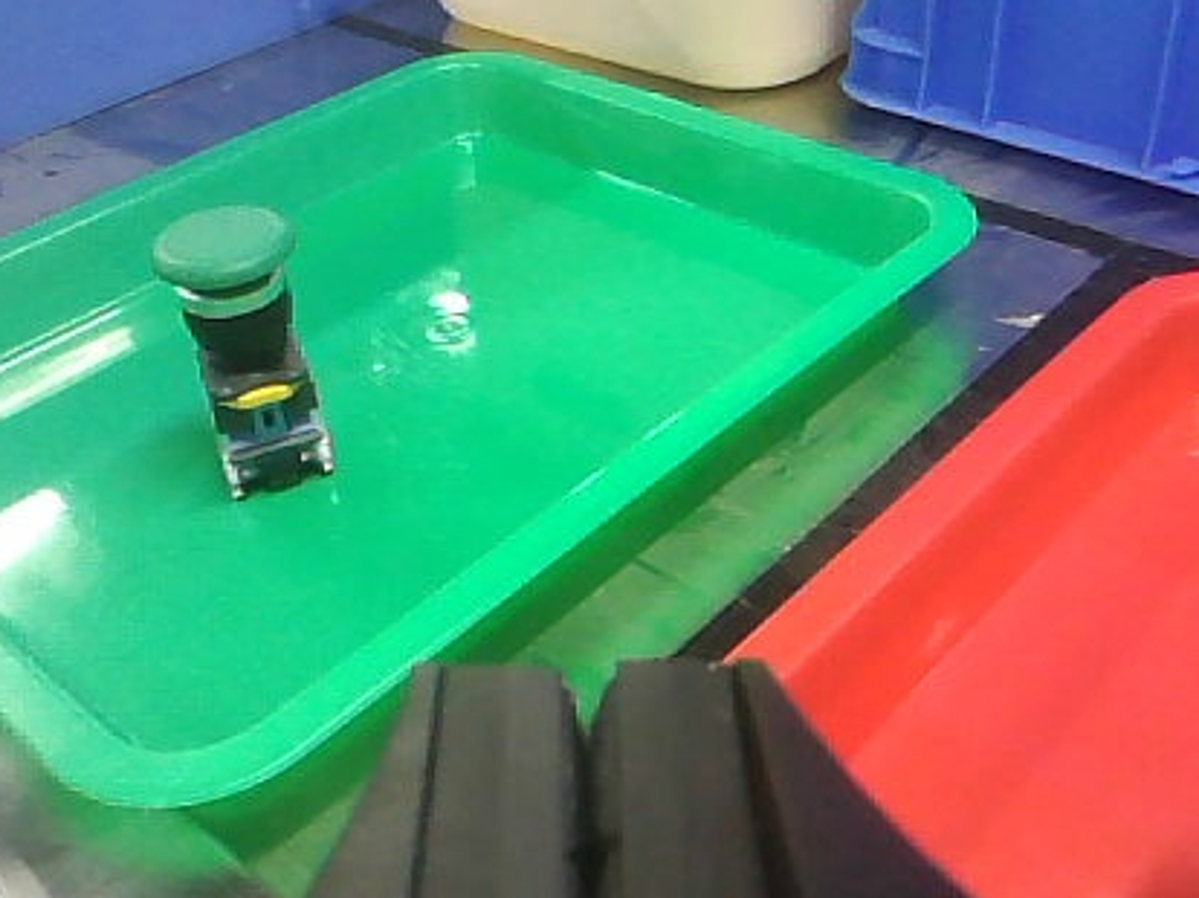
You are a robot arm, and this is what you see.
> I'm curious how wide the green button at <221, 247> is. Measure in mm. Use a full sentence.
Measured across, the green button at <221, 247> comes to 35 millimeters.
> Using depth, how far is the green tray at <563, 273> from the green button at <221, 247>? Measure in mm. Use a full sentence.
The green tray at <563, 273> and the green button at <221, 247> are 156 millimeters apart.
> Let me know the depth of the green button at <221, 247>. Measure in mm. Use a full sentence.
The estimated depth of the green button at <221, 247> from the camera is 367 millimeters.
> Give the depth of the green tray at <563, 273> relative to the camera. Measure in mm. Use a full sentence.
The distance between the camera and the green tray at <563, 273> comes out to 498 millimeters.
